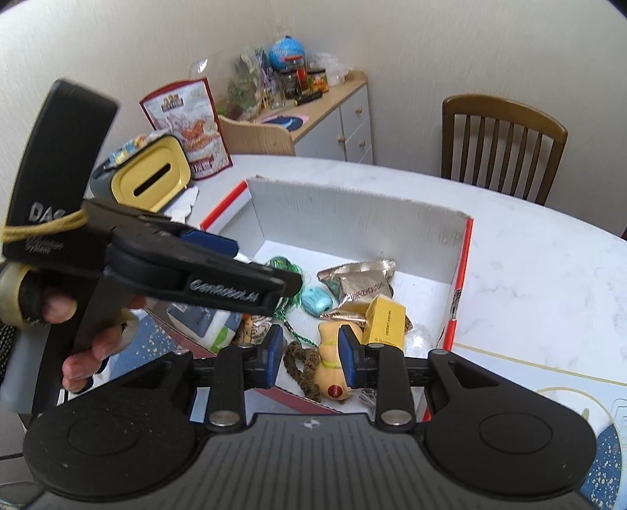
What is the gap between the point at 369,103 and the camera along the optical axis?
39.84 inches

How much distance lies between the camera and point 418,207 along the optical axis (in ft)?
0.91

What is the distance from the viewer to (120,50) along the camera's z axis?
450mm

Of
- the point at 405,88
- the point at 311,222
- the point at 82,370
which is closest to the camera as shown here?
the point at 82,370

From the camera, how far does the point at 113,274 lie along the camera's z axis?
10.1 centimetres

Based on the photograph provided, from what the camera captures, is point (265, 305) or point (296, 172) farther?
point (296, 172)

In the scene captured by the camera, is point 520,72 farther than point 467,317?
Yes

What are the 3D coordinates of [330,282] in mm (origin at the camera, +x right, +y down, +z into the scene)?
(21, 23, 323)

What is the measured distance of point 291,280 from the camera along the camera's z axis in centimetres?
18.1

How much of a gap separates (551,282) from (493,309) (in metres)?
0.11

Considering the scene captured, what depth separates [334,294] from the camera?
32.8cm

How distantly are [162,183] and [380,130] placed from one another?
0.90 metres

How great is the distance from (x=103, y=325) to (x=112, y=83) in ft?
2.19

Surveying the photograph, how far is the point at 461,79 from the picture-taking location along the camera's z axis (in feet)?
2.56

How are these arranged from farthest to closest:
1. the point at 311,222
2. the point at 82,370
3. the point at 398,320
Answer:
the point at 311,222 → the point at 398,320 → the point at 82,370

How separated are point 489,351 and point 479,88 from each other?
0.95m

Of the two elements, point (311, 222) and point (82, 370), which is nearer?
point (82, 370)

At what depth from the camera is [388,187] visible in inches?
18.93

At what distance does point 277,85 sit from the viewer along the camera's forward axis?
0.84m

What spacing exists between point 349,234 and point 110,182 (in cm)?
42.0

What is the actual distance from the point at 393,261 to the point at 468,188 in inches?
9.42

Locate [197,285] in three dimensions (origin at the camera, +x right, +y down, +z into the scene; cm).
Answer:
(-4.8, 1.0, 11.7)

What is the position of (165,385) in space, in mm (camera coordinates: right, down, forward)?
(-38, 32, 65)
